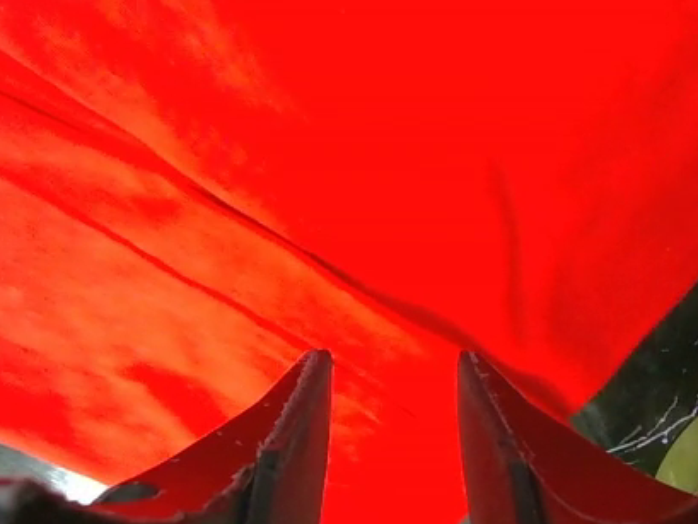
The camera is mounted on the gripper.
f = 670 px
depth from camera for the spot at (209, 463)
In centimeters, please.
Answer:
8.4
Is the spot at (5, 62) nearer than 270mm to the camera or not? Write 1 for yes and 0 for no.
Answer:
1
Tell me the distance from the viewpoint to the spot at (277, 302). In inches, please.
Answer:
7.2
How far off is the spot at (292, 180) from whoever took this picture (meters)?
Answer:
0.167
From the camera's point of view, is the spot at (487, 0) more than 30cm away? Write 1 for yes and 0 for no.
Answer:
0
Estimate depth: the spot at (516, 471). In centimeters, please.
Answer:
7.8
